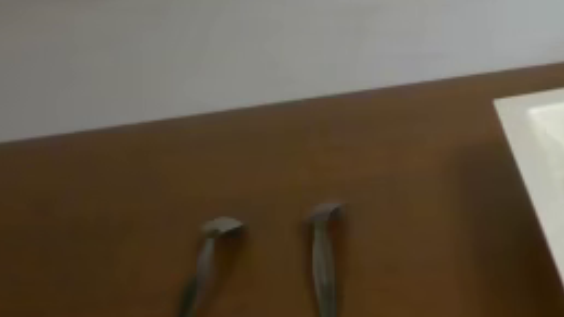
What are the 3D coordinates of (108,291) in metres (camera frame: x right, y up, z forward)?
(-0.101, -0.081, 0.460)

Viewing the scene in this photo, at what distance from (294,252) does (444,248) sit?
0.094 metres

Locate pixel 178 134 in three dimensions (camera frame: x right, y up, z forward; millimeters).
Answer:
(-85, 20, 648)

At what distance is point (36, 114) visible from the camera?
71.2 cm

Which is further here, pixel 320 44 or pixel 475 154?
pixel 320 44

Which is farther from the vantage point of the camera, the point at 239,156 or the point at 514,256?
the point at 239,156

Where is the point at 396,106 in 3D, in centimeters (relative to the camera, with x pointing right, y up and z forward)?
(9.6, 4.4, 59.0)

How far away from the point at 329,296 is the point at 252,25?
31.0 centimetres

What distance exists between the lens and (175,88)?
2.211 ft

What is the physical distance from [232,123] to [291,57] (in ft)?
0.251

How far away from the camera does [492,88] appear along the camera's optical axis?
57.7cm

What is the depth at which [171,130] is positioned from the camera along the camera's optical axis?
662 millimetres

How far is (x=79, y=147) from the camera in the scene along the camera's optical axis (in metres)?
0.675

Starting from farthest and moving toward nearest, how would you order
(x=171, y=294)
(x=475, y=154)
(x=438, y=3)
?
(x=438, y=3) → (x=475, y=154) → (x=171, y=294)

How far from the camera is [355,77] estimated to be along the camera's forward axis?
636 millimetres

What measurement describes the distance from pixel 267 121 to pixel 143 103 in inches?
5.03

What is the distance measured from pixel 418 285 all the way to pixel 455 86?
26.3 centimetres

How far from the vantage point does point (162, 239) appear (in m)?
0.498

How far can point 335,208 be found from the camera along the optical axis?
46.7 cm

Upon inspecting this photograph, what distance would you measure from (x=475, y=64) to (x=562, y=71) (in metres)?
0.077

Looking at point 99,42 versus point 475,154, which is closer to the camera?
point 475,154

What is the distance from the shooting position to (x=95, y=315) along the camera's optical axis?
1.443 ft

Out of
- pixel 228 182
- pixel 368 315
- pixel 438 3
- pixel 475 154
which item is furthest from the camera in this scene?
pixel 438 3
